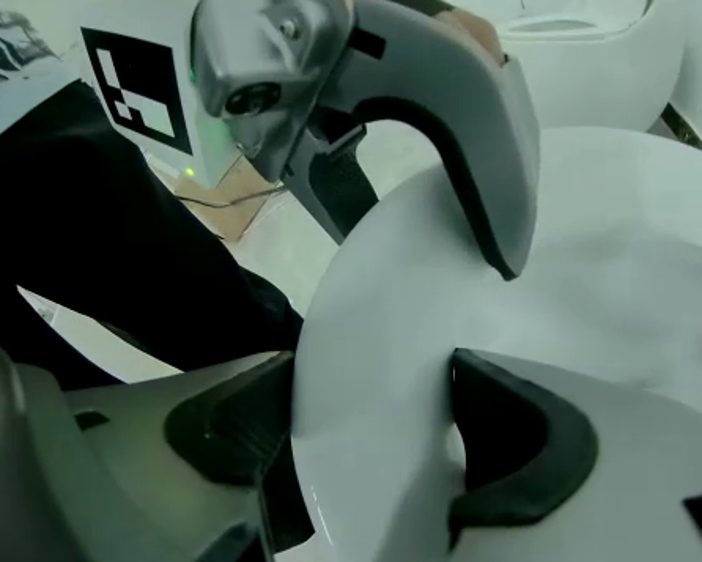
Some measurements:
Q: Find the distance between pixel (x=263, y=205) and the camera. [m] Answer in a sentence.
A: Its depth is about 1.485 m.
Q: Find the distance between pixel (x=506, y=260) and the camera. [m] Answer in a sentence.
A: Its depth is about 0.087 m.
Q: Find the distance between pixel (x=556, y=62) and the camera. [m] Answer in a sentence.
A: Its depth is about 0.329 m.
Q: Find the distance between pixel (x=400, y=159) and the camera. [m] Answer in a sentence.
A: Its depth is about 0.956 m.
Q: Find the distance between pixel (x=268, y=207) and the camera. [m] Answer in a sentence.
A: Its depth is about 1.494 m.
